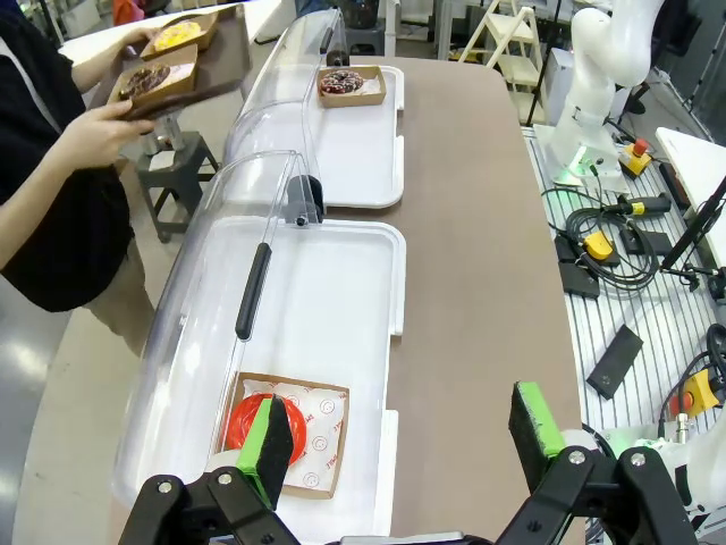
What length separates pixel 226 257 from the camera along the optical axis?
517 millimetres

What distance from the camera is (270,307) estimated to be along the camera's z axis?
1.822ft

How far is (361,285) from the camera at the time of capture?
57.3 centimetres

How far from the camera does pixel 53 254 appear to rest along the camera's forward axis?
552mm

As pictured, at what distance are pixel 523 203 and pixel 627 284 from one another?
30.2 centimetres

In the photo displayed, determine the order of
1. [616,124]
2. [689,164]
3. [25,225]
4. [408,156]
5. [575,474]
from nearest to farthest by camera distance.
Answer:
[575,474] < [25,225] < [408,156] < [689,164] < [616,124]

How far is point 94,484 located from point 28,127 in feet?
4.37

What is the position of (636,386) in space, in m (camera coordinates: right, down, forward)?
(0.510, 0.201, 0.627)

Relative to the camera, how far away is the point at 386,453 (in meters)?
0.43

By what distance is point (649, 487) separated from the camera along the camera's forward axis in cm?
7.2

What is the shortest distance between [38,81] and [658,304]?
121.5cm

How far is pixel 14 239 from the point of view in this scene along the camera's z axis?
0.38m

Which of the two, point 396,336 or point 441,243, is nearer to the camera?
point 396,336

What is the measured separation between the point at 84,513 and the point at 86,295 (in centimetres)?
105.5

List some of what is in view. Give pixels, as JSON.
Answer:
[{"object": "red donut", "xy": [247, 427]}]

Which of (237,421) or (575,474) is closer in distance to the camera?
(575,474)

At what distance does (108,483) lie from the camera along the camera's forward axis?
1.17 meters

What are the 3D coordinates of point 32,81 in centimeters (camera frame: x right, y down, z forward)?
(-49.0, -29.3, 41.6)
